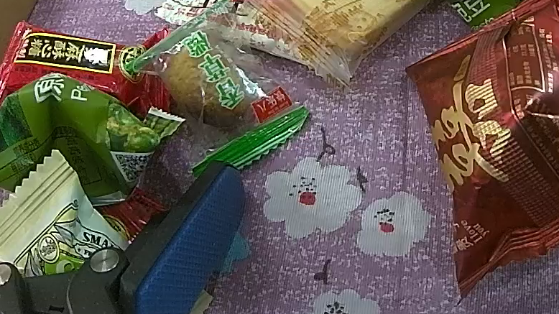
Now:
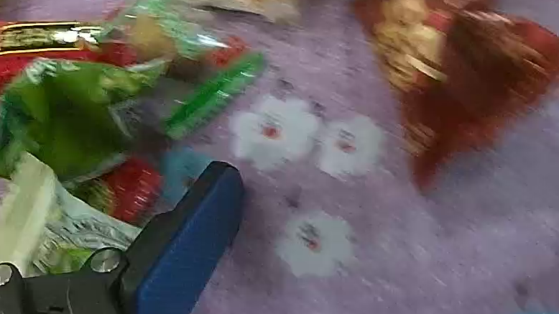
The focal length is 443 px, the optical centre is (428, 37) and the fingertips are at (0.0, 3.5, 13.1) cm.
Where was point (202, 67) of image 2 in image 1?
[240, 117]
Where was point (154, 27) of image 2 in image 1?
[192, 68]
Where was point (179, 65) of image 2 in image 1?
[215, 113]
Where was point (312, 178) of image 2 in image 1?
[345, 253]
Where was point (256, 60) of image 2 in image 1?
[299, 117]
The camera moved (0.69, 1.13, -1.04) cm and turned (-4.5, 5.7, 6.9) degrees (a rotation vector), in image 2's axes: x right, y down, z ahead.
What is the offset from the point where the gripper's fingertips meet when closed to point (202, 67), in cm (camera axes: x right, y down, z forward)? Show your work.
In image 1: (240, 117)
Lens distortion: too large to triangulate
Depth ≈ 12.0 cm
Right of the camera ≈ -6.8 cm
Down from the camera ≈ 0.9 cm
Offset = (right, down, depth) − fingertips = (-6.8, 0.9, 12.0) − (0.0, 3.5, 13.1) = (-6.8, -2.6, -1.1) cm
Between the fingers? no
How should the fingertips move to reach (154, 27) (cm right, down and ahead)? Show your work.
In image 1: (192, 68)
Lens distortion: too large to triangulate
Depth ≈ 11.4 cm
Right of the camera ≈ -8.2 cm
Down from the camera ≈ -0.3 cm
Offset = (right, down, depth) − fingertips = (-8.2, -0.3, 11.4) − (0.0, 3.5, 13.1) = (-8.2, -3.8, -1.7) cm
Between the fingers? no
